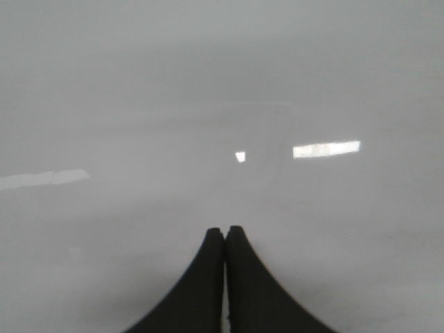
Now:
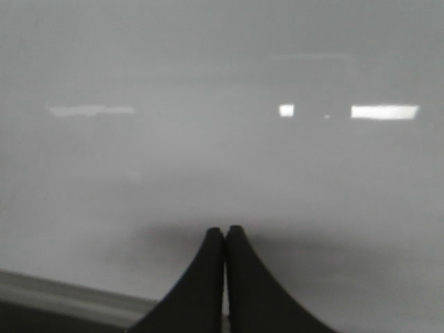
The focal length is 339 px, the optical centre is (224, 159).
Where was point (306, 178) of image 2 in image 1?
hidden
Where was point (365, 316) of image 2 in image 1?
out of view
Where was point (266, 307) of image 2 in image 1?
on the gripper
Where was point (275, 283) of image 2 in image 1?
on the gripper
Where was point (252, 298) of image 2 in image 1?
on the gripper
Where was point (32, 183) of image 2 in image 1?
out of view
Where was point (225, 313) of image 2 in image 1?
on the gripper
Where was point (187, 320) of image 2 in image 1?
on the gripper
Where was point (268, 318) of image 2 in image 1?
on the gripper
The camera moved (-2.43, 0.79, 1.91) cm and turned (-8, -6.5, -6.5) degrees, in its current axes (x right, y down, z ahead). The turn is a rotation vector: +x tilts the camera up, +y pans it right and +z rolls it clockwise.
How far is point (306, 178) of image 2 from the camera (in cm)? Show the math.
In image 1: hidden, so can't triangulate
Estimated depth ≈ 18.8 cm
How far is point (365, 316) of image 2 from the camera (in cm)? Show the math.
In image 1: out of view, so can't triangulate
Estimated depth ≈ 18.5 cm
